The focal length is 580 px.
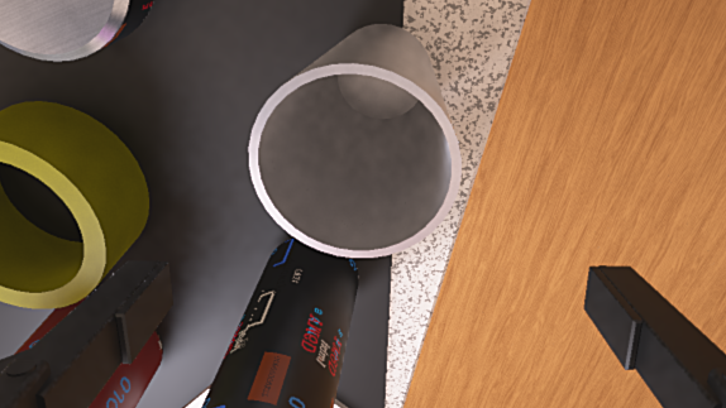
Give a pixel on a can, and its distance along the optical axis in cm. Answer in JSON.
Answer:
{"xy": [287, 344], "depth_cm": 24.3}

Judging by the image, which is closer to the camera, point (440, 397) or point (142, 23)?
point (142, 23)

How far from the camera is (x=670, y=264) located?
1249mm

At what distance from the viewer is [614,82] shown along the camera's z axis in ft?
3.524

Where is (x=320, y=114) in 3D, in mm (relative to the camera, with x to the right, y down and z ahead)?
(-18, -38, 245)

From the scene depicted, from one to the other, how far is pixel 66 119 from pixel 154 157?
0.148ft

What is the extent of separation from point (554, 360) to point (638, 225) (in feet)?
1.355

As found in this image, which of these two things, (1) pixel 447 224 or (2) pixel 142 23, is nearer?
(2) pixel 142 23

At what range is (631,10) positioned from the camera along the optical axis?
1.010m

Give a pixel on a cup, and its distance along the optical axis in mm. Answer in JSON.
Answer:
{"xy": [358, 148], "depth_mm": 253}

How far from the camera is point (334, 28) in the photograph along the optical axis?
264 mm

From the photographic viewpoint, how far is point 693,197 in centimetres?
116.7

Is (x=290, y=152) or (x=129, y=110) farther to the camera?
(x=129, y=110)

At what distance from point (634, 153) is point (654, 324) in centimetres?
113.0

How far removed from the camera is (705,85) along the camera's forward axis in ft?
3.467

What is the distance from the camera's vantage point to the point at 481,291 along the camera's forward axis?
4.399 feet

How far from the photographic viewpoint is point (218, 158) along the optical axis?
0.304 meters

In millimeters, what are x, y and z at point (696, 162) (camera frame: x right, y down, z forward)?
(660, -83, 1130)

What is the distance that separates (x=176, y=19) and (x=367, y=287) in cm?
17.4
